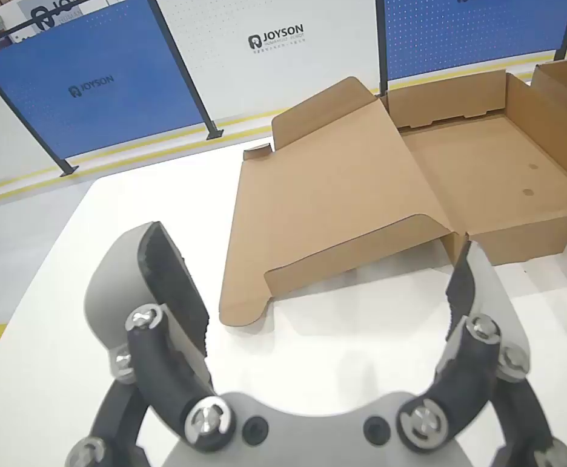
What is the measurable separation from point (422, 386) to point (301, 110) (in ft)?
1.434

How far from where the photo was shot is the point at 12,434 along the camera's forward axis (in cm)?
32.3

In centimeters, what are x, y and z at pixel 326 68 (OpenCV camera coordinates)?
(33.4, -130.6, 221.6)

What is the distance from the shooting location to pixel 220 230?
1.460 feet

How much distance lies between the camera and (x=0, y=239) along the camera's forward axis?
2.414 m

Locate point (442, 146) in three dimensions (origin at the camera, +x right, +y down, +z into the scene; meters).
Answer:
(0.256, -0.141, 0.437)

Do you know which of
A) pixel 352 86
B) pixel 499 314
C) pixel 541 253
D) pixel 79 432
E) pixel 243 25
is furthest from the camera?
pixel 243 25

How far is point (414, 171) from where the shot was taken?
1.075ft

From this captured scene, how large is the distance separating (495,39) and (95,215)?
2.835 m

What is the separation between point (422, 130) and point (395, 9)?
2.067 meters

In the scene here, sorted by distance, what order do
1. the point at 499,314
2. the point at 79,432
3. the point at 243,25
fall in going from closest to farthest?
the point at 499,314
the point at 79,432
the point at 243,25

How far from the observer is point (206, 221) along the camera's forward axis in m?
0.468

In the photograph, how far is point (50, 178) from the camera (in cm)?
290.7

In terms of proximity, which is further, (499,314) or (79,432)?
(79,432)

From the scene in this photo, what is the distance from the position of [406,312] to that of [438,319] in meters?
0.032

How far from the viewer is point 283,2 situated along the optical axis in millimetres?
1903

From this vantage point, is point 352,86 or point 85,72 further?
point 85,72

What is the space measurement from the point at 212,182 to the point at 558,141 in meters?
0.542

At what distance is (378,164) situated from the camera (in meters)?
0.367

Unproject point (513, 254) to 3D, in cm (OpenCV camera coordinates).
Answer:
(24.0, 2.3, 27.5)

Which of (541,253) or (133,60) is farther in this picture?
(133,60)

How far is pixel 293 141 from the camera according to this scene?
20.44 inches

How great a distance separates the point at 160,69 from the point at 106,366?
2485mm
